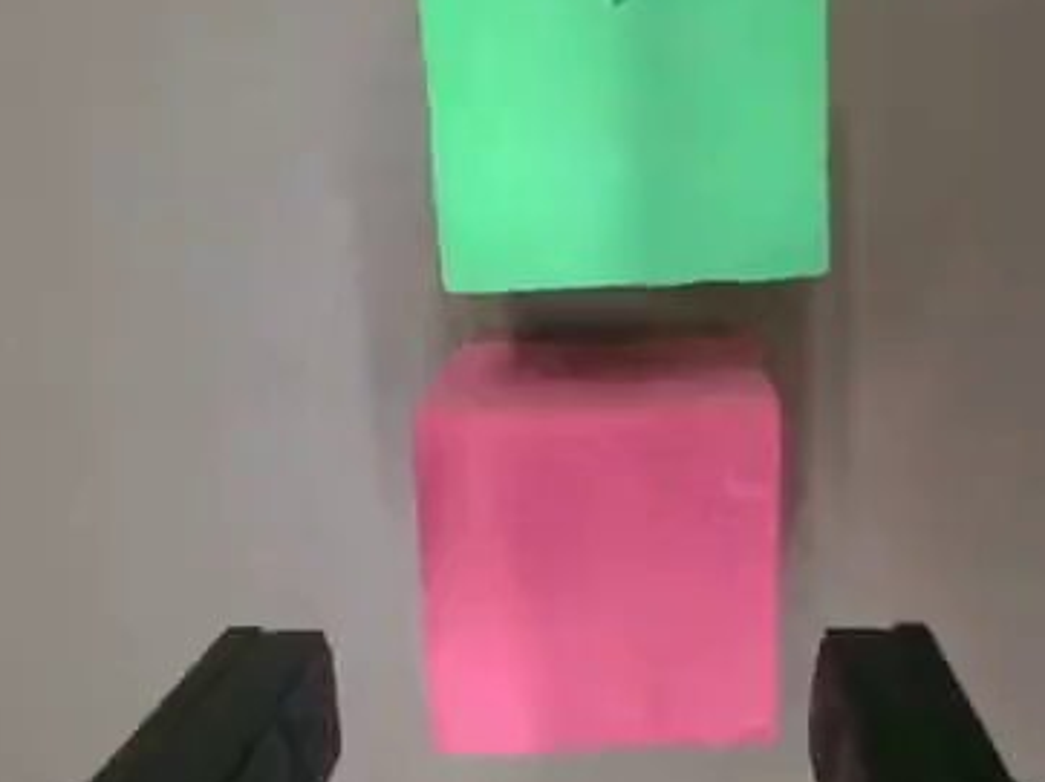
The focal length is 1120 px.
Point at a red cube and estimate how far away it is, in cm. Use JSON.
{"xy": [598, 538], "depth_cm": 18.1}
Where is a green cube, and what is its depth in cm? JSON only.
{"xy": [622, 85], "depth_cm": 16.7}
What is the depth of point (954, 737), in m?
0.111
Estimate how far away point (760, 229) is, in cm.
17.2
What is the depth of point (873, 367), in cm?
23.3
